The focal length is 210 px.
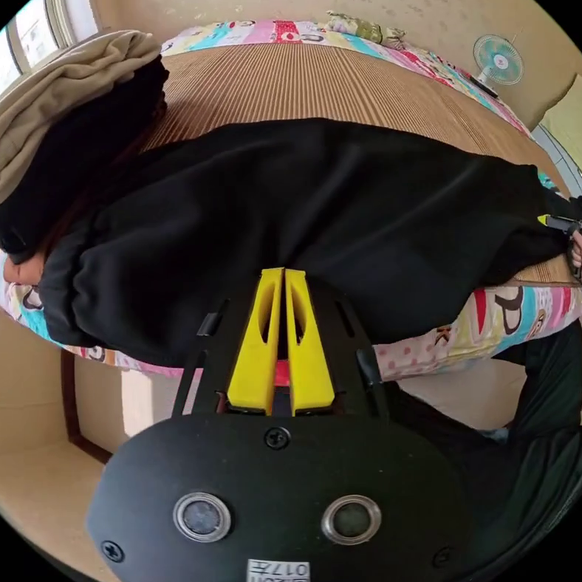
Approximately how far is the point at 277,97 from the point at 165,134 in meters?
0.21

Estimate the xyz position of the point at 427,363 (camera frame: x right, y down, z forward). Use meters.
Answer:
(0.148, 0.080, 0.193)

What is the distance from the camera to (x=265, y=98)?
10.55 inches

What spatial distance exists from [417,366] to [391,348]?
47 mm

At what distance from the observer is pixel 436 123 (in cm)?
30.0

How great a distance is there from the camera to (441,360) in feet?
0.66

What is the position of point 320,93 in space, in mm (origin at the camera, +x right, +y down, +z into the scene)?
(58, -372, 282)

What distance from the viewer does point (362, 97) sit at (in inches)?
11.43

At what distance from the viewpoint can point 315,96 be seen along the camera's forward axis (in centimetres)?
27.7

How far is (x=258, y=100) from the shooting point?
0.27 meters

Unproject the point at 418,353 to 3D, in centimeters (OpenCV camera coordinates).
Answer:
(13.2, 6.6, 18.9)

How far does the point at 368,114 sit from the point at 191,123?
1.008 ft

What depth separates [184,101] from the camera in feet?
0.86

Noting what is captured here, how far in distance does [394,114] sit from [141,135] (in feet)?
1.52

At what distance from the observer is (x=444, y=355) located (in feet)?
0.65

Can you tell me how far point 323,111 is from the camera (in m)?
0.26

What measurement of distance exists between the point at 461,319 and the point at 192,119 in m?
0.48
